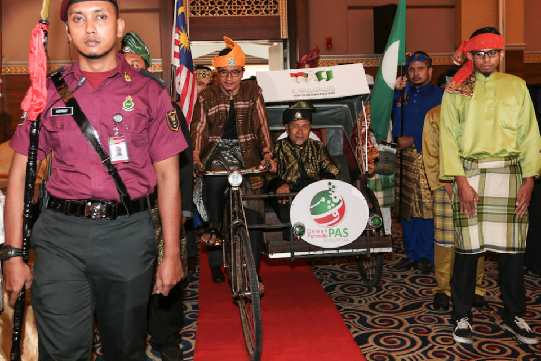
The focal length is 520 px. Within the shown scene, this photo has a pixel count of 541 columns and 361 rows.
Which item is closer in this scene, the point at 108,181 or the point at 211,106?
the point at 108,181

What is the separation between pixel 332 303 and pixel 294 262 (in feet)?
3.83

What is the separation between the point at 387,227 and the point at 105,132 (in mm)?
3945

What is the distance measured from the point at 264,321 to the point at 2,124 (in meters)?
6.44

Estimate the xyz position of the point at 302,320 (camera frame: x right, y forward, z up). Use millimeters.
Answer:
(214, 3512, -939)

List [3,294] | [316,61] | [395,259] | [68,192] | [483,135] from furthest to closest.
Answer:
[316,61]
[395,259]
[483,135]
[3,294]
[68,192]

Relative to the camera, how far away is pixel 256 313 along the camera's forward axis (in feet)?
8.89

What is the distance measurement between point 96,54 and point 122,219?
1.89ft

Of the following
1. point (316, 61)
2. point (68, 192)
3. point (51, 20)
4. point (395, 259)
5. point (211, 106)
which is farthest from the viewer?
point (51, 20)

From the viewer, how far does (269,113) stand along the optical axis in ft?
14.5

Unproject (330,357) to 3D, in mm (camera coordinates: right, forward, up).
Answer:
(337, 2930, -992)

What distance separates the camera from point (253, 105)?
3.90m

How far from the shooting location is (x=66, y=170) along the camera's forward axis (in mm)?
1802

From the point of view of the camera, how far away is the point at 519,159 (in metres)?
3.09

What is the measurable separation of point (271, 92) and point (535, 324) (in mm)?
2401

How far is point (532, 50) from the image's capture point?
8797 mm

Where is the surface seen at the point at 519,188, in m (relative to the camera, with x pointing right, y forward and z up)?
(1.47, 3.07, -0.05)

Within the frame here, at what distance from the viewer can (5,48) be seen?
26.6 ft

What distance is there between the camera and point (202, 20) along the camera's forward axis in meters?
8.36

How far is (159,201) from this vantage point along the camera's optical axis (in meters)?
1.96

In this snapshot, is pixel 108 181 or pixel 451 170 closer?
pixel 108 181

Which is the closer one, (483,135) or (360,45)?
(483,135)

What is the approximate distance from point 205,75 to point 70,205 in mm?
4049
